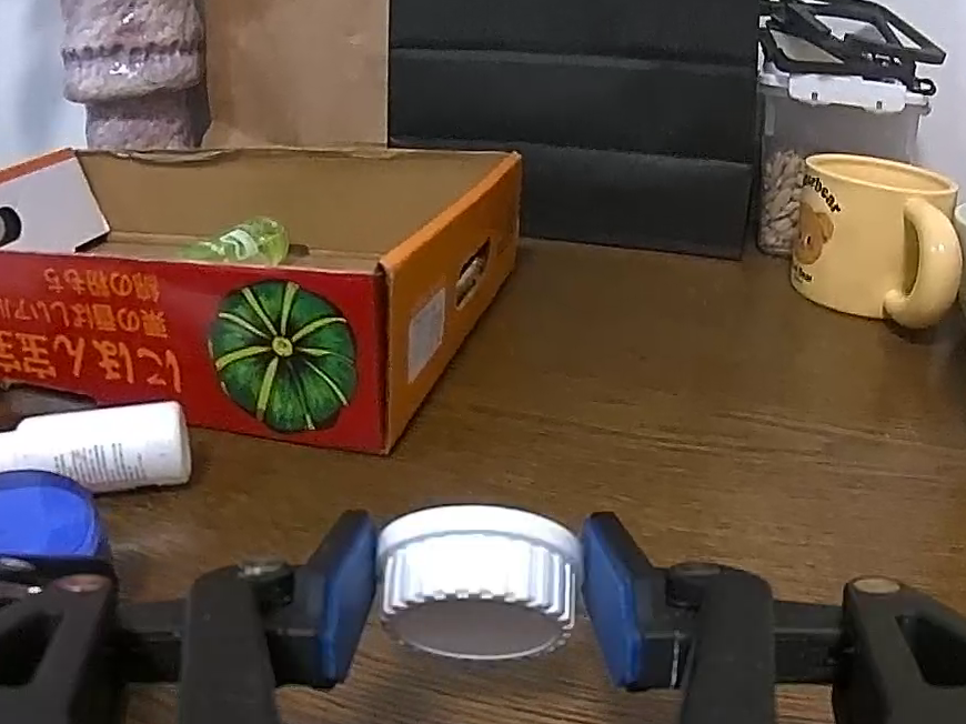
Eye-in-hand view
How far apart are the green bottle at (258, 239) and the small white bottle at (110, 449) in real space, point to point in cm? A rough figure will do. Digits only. 23
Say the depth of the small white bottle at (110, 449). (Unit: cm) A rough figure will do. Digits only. 26
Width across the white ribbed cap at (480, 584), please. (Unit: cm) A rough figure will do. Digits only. 3
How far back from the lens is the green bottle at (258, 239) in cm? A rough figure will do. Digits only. 47
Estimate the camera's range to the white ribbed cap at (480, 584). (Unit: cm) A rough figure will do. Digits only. 12
